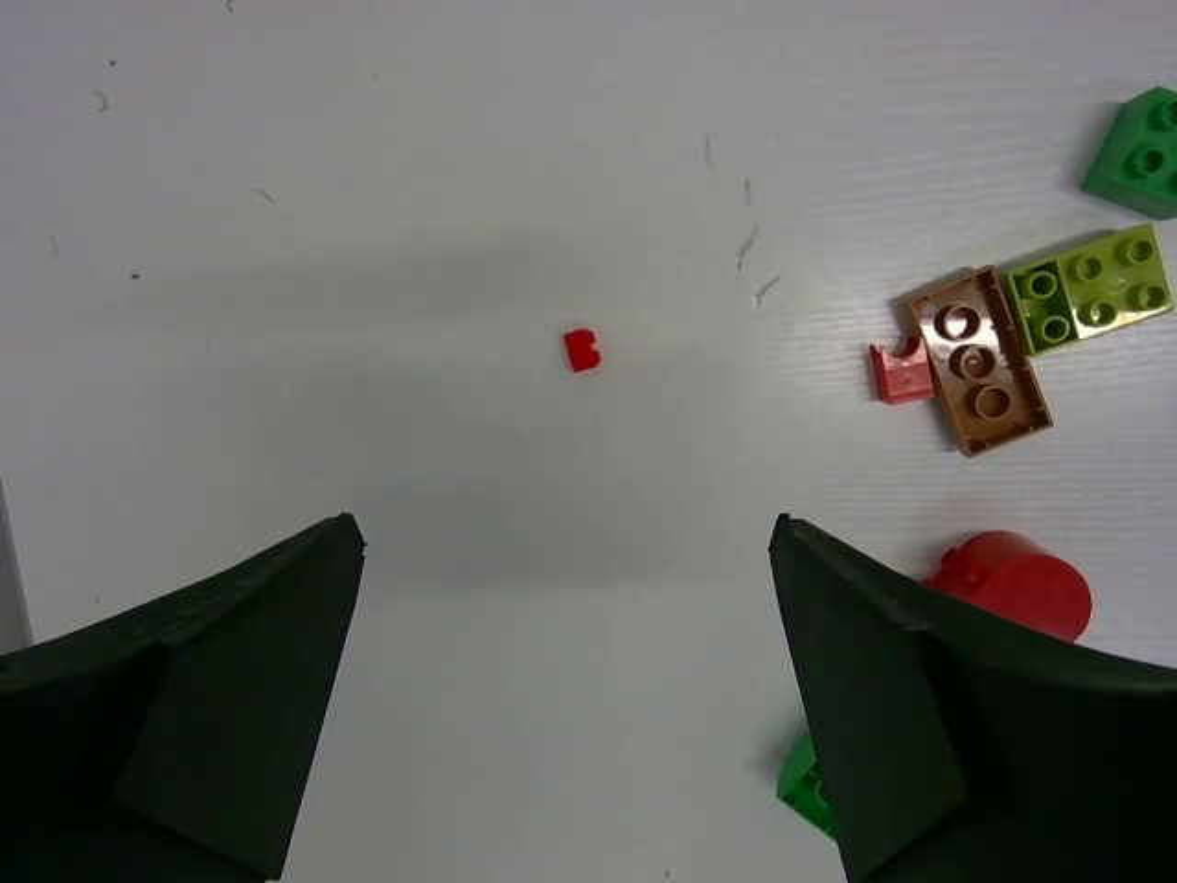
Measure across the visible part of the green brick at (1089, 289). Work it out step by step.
Real size ≈ 3.0 cm
Edge pixels: (1075, 249), (1104, 332)
Size in pixels = √((1104 − 1075)² + (332 − 249)²) = 88 px
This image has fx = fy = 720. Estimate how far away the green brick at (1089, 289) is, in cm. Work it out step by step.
Depth = focal length × real size ÷ size in pixels = 720 × 3.0 ÷ 88 = 24.5 cm
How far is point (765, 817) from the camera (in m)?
0.313
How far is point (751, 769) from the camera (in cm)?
31.0
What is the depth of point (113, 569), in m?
0.338
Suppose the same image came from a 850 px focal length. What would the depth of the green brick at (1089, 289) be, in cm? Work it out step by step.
Depth = focal length × real size ÷ size in pixels = 850 × 3.0 ÷ 88 = 29.0 cm
